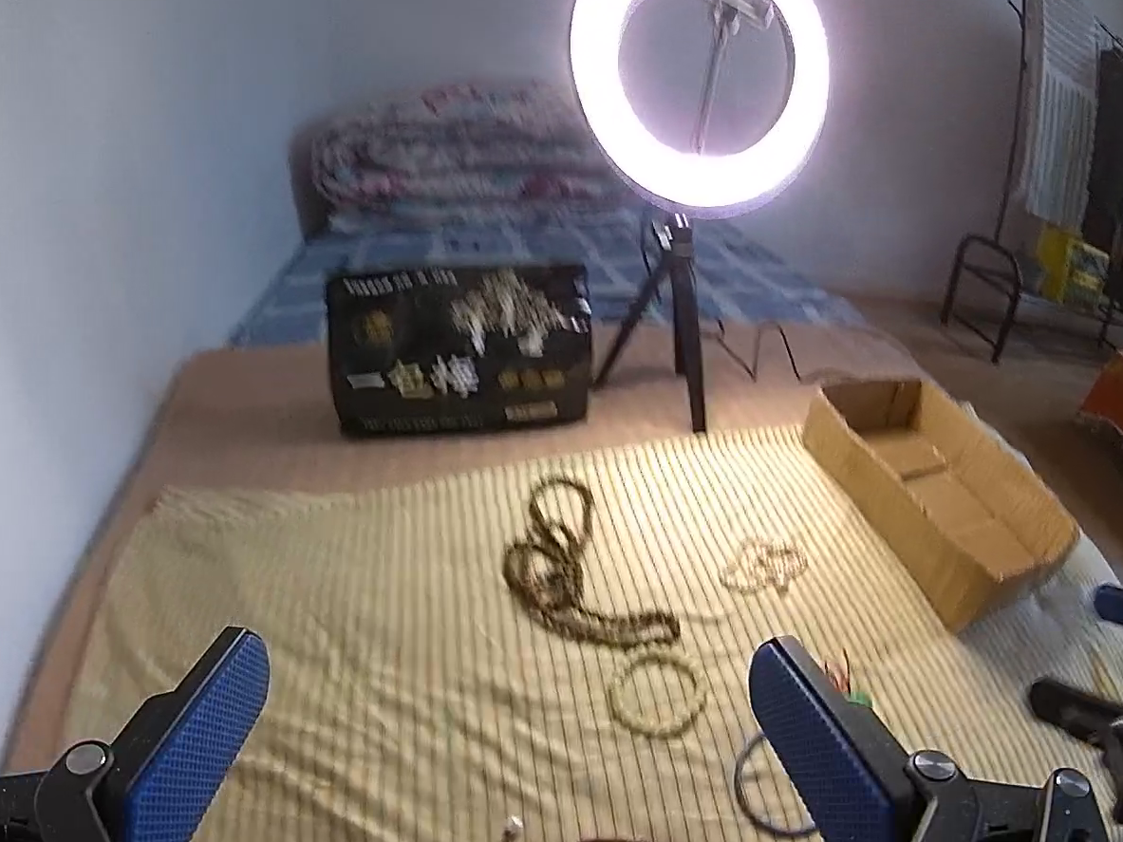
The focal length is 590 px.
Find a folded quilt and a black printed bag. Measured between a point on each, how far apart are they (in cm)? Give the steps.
Folded quilt: at (444, 153), depth ≈ 110.0 cm
Black printed bag: at (458, 352), depth ≈ 50.5 cm
Offset across the image ≈ 56.8 cm
Depth offset = 110.0 − 50.5 = 59.5 cm
Distance = √(offset across the image² + depth offset²) = √(56.8² + 59.5²) = 82.3 cm
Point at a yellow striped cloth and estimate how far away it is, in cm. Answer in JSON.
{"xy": [330, 632], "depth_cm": 35.7}
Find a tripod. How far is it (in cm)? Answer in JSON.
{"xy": [685, 299], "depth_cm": 50.7}
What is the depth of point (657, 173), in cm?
42.2
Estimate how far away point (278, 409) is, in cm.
56.9
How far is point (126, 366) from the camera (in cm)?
50.2
